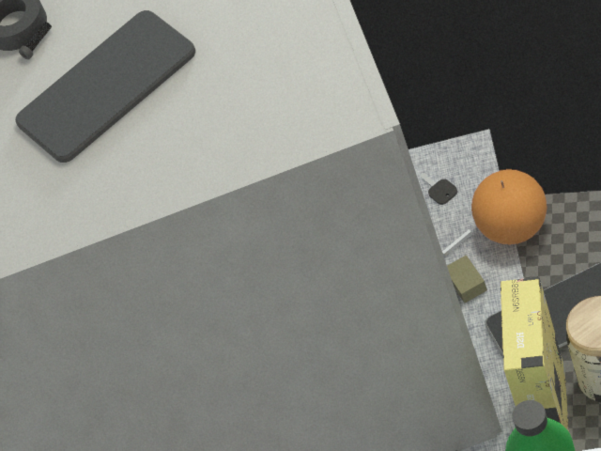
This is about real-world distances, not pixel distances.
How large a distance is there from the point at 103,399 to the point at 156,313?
0.122 m

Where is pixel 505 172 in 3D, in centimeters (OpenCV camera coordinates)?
(21.2, -5.5, 241.7)

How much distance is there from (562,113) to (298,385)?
0.796 metres

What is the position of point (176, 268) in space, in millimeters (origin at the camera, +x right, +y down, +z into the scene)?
(-105, 36, 1974)

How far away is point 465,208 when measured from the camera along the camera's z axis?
8.155 ft

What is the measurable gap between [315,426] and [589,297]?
1.123ft

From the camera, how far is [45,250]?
1928 mm

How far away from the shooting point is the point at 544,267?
2.421 meters

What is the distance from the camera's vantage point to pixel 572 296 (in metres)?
2.381

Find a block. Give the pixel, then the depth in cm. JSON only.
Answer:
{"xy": [466, 279], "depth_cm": 241.1}

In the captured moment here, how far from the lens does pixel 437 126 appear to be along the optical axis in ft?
9.416

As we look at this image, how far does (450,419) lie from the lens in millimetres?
2270

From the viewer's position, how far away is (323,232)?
1992mm

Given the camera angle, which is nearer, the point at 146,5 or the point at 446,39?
the point at 146,5

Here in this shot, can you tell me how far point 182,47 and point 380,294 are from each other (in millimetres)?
285

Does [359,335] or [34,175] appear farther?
[359,335]

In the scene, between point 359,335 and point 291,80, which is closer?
point 291,80

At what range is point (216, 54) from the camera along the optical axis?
2006mm
